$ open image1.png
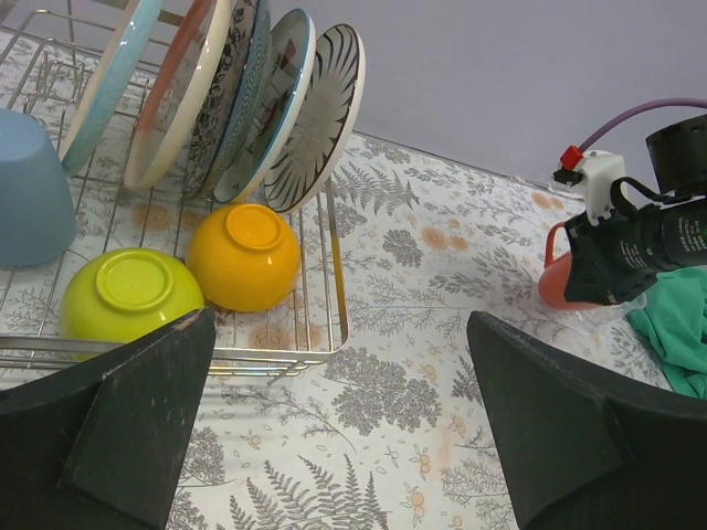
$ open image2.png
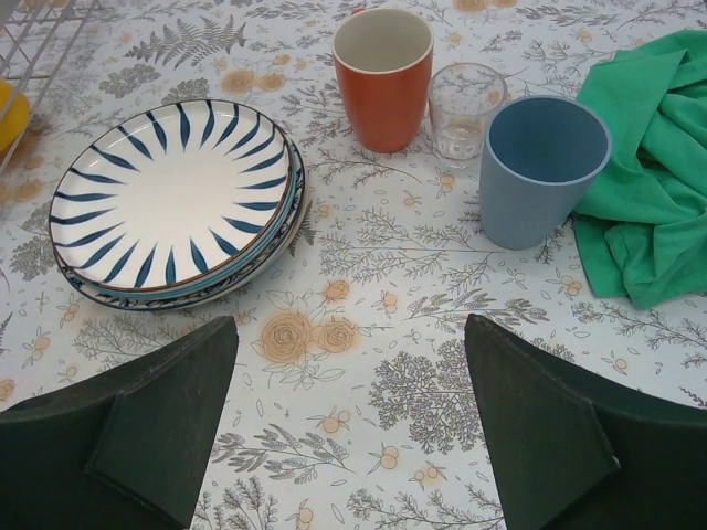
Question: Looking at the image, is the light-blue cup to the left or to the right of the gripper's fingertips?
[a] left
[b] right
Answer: b

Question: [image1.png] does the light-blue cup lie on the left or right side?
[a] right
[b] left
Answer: b

